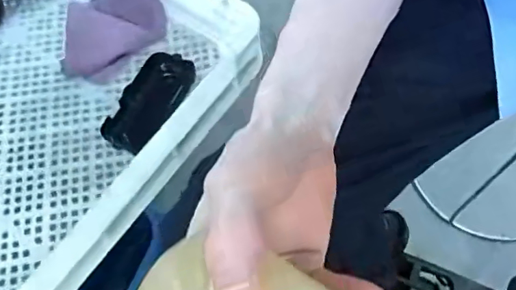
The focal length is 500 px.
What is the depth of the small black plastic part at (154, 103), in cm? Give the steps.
Edge pixels: (182, 57), (113, 147)
Real size ≈ 11.5 cm
Apparent size = √((182 − 113)² + (147 − 57)²) = 113 px
Distance = focal length × real size / apparent size = 500 × 11.5 / 113 = 50.9 cm
